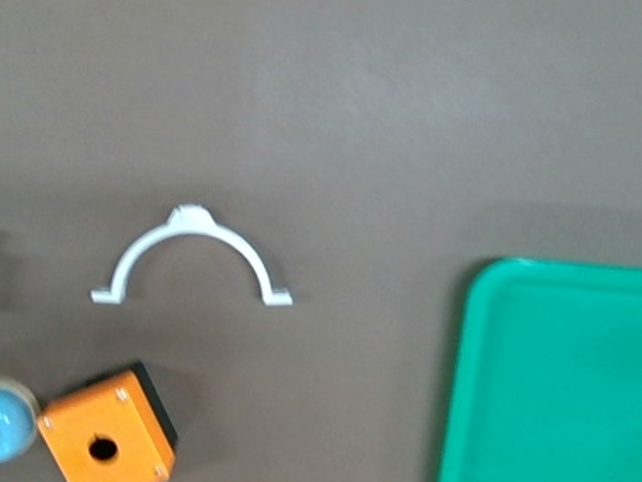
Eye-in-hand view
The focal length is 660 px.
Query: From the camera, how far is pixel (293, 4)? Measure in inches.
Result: 19.3 inches
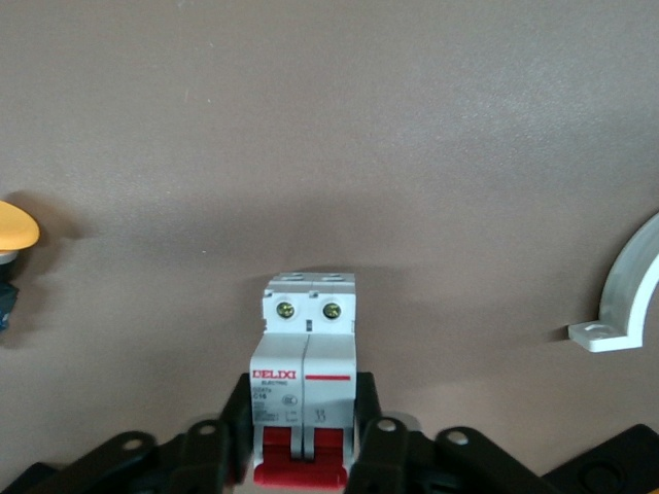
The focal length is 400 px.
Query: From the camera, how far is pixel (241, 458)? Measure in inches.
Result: 5.0 inches
